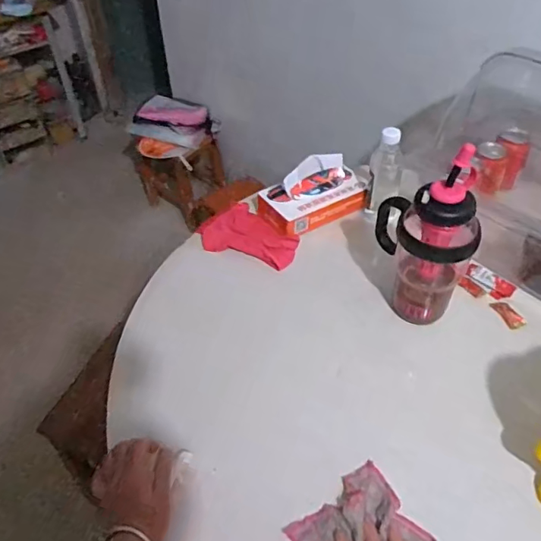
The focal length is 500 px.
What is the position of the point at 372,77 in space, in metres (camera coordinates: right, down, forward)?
(0.346, -0.668, 1.704)

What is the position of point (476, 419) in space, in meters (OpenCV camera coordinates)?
(0.274, 0.197, 0.703)

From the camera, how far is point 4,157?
241.2cm

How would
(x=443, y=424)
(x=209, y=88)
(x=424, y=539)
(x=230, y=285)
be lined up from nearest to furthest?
(x=424, y=539) → (x=443, y=424) → (x=230, y=285) → (x=209, y=88)

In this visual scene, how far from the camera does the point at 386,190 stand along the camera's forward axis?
0.92 meters

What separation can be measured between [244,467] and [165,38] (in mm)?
1781

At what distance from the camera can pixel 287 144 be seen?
1.85 m

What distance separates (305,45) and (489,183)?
0.98 metres

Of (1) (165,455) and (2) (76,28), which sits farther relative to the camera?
(2) (76,28)

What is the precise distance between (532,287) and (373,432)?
1.266 ft

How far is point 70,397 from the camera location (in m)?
1.17

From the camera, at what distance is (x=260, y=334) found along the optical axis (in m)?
0.81

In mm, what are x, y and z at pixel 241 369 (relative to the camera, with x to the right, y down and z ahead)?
(-45, 145, 763)

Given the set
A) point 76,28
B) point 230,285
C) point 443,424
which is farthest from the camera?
point 76,28

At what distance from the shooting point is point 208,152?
187.9 cm

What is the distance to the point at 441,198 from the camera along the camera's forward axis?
0.67 m

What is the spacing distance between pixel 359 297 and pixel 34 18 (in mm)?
2140

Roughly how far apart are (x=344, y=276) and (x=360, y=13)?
111.8 centimetres

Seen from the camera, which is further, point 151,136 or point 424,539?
point 151,136

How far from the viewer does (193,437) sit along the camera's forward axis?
68.5 cm

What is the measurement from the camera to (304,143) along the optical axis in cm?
184.5

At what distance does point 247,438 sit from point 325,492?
0.12 m

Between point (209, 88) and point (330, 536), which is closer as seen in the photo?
point (330, 536)
